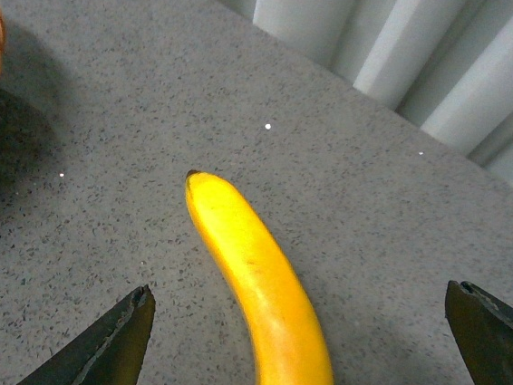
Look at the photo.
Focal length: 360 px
Operator: Teleop check: in the wrist view, should I jog up or down to line up with the banana at (294,379), and how far (inches)? Return JSON. Positive means down.
Robot: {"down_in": 3.0}
Operator: Tell me the distance from the viewpoint to the banana at (294,379). In inches, please. Return JSON.
Robot: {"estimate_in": 6.3}
